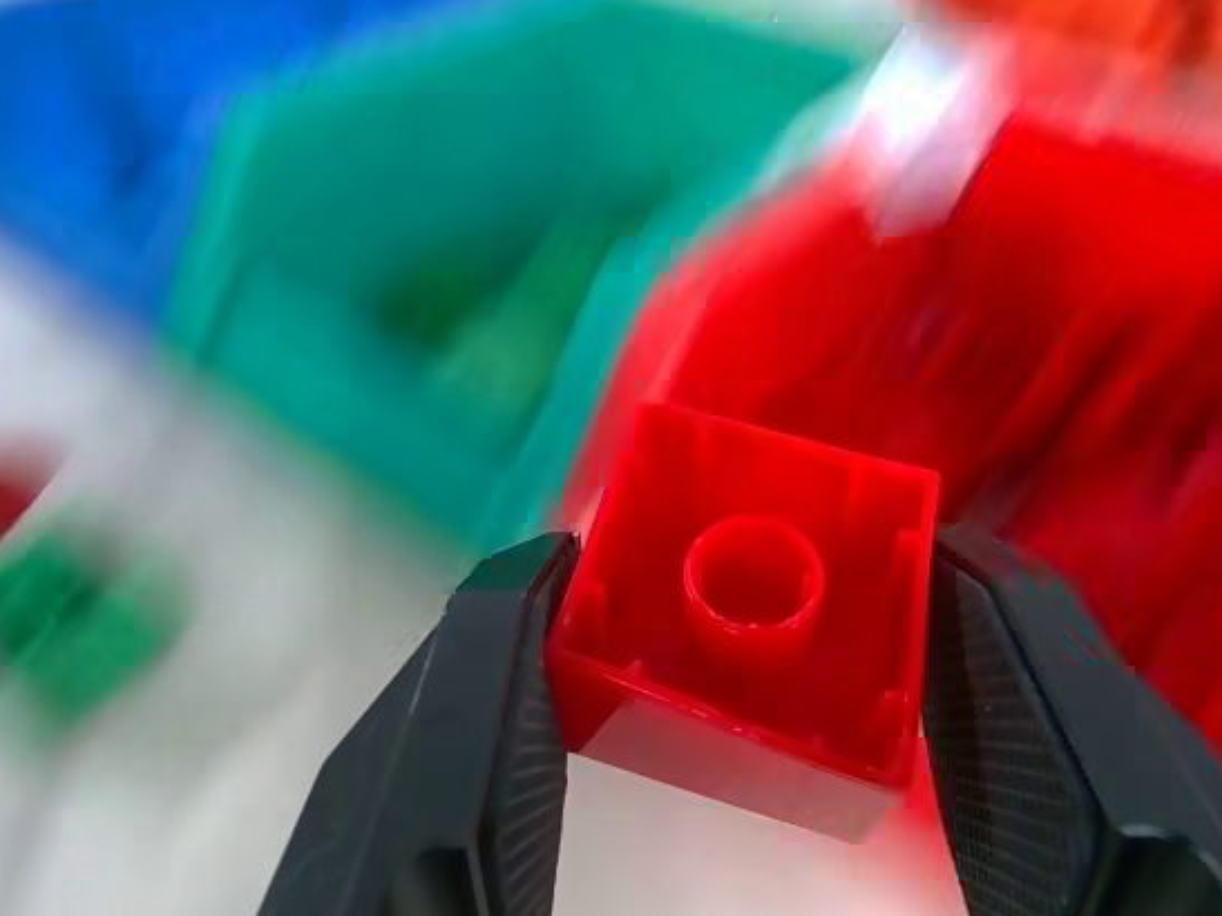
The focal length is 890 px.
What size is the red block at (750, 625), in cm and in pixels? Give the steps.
Real span ~ 3.6 cm
Edges: (708, 794), (798, 439)
Span in pixels = sqrt((798 - 708)**2 + (794 - 439)**2) = 366 px
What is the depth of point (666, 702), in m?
0.077
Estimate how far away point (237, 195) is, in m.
0.187
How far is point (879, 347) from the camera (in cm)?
20.9
